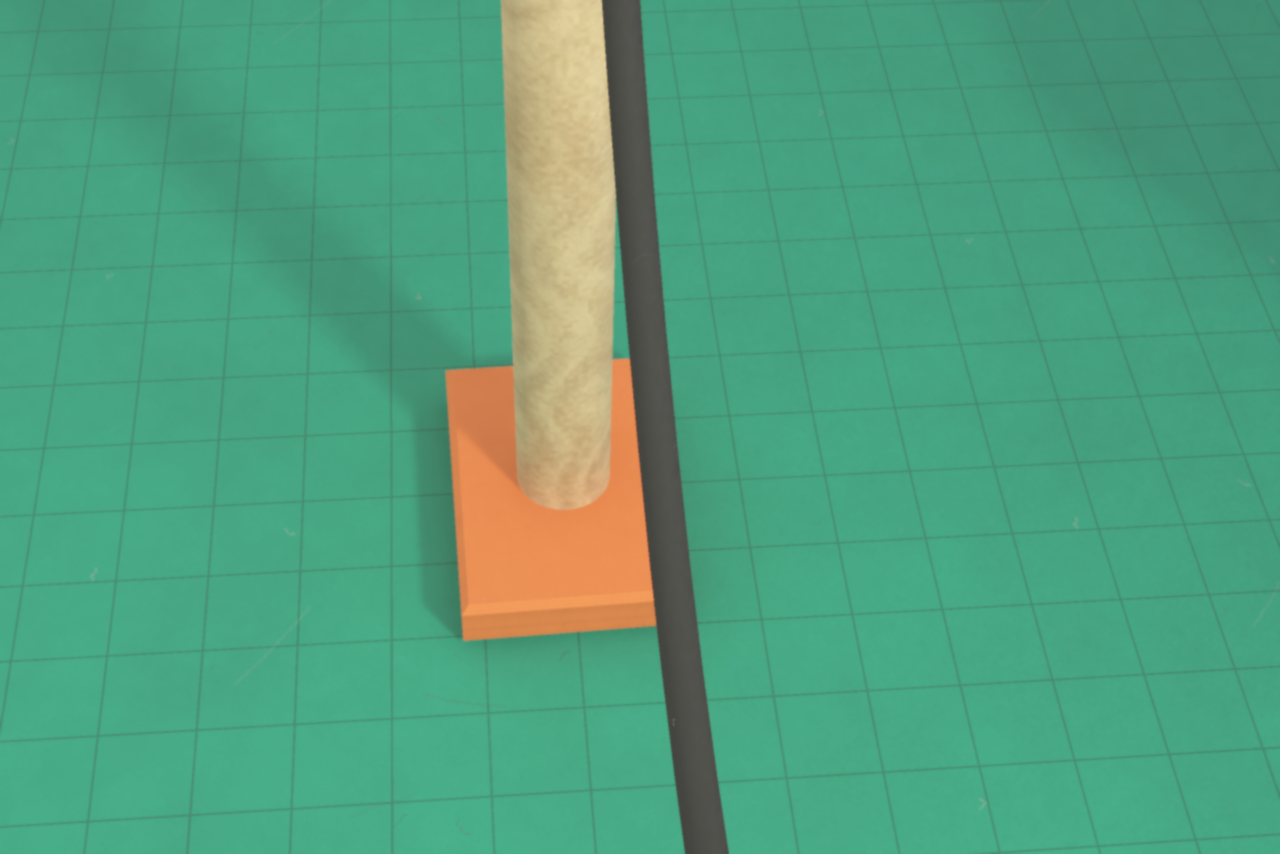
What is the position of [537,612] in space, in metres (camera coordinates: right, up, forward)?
(-0.027, -0.049, 0.508)

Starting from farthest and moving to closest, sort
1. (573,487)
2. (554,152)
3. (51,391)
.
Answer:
(51,391), (573,487), (554,152)

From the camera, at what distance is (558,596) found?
508 millimetres

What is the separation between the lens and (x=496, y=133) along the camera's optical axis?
2.152 ft

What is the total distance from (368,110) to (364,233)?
2.44 inches

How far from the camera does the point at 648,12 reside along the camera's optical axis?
2.308 ft

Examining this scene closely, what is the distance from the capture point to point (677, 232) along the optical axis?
2.052 feet

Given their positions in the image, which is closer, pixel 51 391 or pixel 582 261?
pixel 582 261

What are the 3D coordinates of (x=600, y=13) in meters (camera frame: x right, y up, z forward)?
(-0.008, 0.087, 0.410)

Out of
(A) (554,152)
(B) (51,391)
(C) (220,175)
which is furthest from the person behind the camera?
(C) (220,175)

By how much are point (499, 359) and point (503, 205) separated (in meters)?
0.069

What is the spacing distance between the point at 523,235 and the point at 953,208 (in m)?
0.223

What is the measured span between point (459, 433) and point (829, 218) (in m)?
0.158

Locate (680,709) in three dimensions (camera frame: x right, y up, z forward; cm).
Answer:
(0.5, -3.8, 26.3)

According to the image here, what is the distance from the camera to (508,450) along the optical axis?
542 millimetres

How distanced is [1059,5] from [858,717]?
0.326 meters

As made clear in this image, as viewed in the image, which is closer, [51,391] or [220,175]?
[51,391]

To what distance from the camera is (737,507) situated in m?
0.549

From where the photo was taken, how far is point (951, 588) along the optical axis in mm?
532

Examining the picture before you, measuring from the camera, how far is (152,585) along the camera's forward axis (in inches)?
20.70

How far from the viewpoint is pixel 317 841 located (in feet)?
1.559

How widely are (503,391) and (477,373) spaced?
1.0 centimetres
